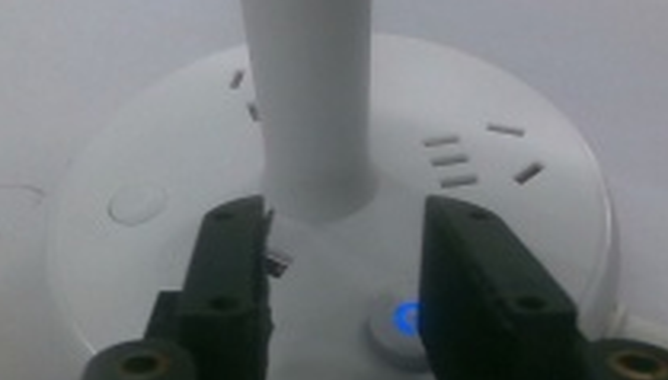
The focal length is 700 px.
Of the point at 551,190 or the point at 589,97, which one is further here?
the point at 589,97

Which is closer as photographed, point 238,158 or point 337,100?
point 337,100

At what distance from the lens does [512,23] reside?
9.17 inches

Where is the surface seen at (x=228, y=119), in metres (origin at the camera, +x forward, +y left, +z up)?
(0.158, 0.024, 0.016)

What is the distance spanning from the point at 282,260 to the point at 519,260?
2.12 inches

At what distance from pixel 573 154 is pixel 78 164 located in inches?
4.13

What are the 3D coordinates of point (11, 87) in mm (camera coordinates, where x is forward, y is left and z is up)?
(223, 107, 34)

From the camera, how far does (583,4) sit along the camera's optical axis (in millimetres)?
240

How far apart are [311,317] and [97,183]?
0.192 ft

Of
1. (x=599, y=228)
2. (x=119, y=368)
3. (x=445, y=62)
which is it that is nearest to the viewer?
(x=119, y=368)

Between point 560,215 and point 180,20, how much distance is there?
163 millimetres

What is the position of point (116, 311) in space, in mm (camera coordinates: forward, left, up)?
(121, 39, -22)

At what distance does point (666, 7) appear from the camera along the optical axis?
235 millimetres

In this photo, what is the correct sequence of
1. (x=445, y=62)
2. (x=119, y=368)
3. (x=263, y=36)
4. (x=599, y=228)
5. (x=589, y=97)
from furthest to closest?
(x=589, y=97)
(x=445, y=62)
(x=599, y=228)
(x=263, y=36)
(x=119, y=368)

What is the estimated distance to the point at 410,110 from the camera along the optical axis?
15.7 centimetres

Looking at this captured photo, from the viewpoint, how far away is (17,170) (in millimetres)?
194

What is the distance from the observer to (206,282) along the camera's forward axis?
0.08 m

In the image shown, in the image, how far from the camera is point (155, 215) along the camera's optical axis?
13.7cm

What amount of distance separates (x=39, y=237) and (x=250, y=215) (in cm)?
10.2

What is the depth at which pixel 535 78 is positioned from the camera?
21.2 cm

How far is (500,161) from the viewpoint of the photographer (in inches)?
5.69

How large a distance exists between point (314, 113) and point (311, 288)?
31mm

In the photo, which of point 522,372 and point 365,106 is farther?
point 365,106
